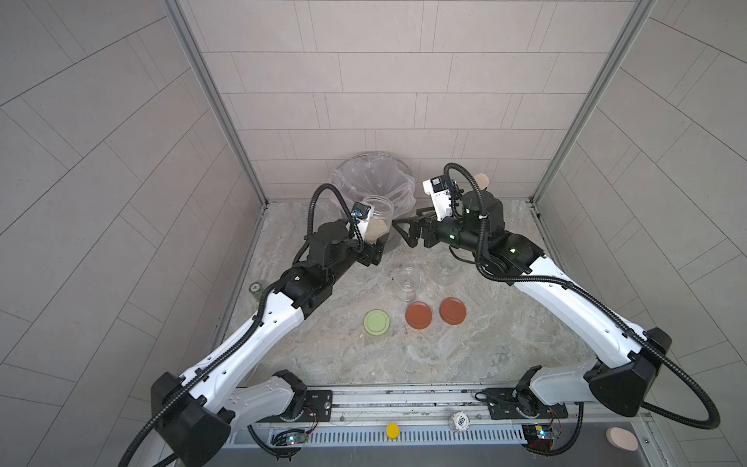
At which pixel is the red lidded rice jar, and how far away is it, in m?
(407, 281), 0.978 m
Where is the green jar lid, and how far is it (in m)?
(376, 322), 0.878 m
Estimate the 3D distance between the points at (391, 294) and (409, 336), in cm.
14.7
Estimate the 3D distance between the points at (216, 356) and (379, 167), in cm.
73.5
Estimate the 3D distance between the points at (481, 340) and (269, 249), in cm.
78.7
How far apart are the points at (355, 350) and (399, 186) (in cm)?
51.8
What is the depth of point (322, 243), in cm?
50.1
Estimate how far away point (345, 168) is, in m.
0.961
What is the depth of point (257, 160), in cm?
110.8
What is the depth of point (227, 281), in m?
1.012
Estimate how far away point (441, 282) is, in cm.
98.2
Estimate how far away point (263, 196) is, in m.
1.223
